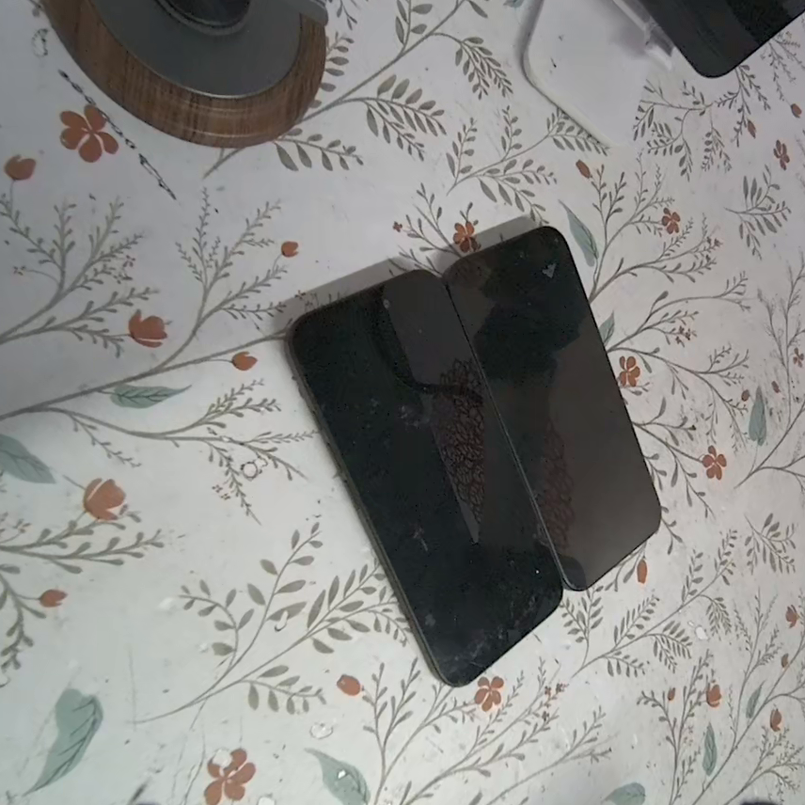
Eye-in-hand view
Q: What's the physical length of the phone at (379, 350)? I need it in inches. Leave out the unit.
A: 5.7
Q: Estimate how far the phone at (379, 350) lies from the white stand at (599, 48) in the physical scene. I need it in inches. Leave out the unit.
A: 8.0
Q: Say which is more distant from the camera: the phone at (379, 350) or the white stand.
A: white stand
